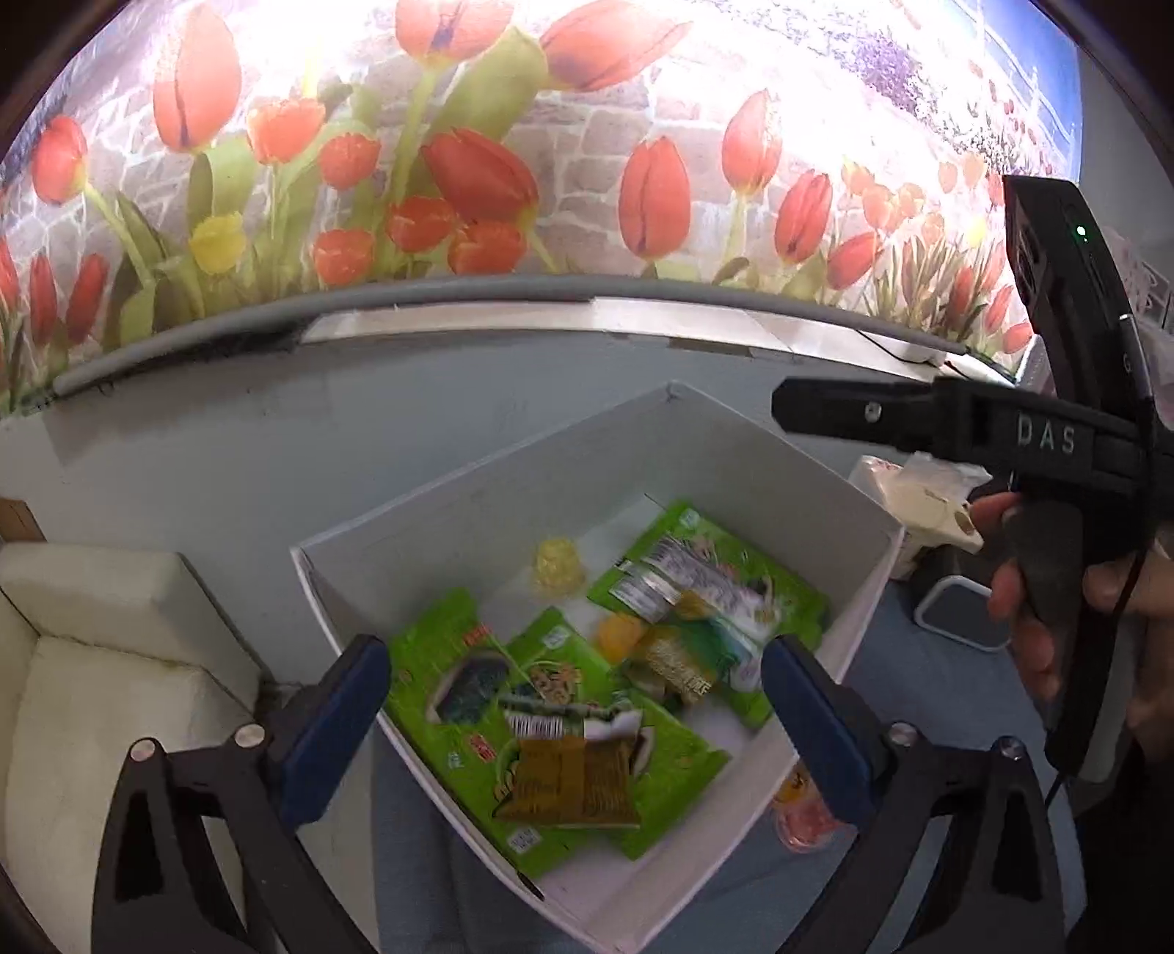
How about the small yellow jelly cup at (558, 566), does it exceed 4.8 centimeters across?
No

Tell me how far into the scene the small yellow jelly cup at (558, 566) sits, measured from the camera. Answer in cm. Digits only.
31.2

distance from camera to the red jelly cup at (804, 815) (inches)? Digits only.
7.5

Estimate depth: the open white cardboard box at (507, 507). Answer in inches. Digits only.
10.5

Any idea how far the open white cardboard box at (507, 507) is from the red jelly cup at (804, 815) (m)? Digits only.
0.260

